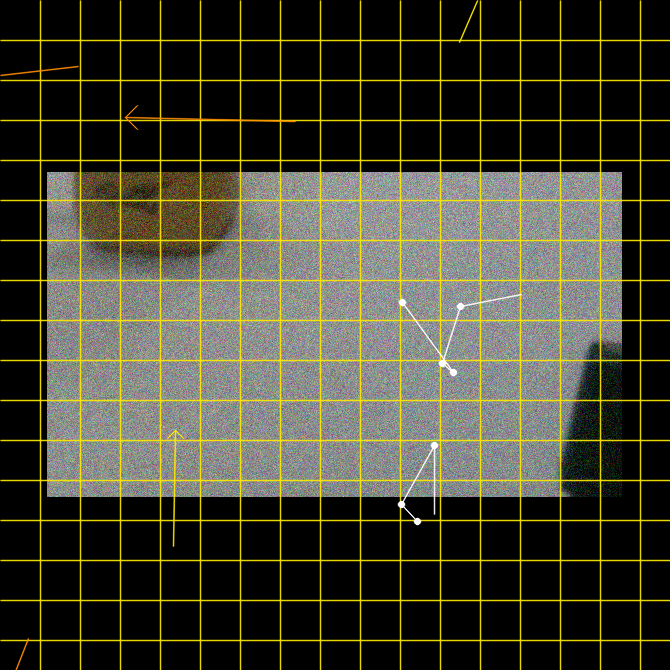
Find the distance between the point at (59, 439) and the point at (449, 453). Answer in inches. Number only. 5.0
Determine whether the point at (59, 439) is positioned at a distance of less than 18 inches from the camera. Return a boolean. true
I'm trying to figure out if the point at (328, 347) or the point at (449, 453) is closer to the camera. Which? point at (449, 453)
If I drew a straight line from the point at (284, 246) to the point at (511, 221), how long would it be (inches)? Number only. 4.3
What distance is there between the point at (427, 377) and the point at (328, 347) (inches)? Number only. 1.5
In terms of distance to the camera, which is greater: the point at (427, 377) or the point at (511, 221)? point at (511, 221)
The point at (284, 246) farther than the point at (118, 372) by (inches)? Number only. 3.2
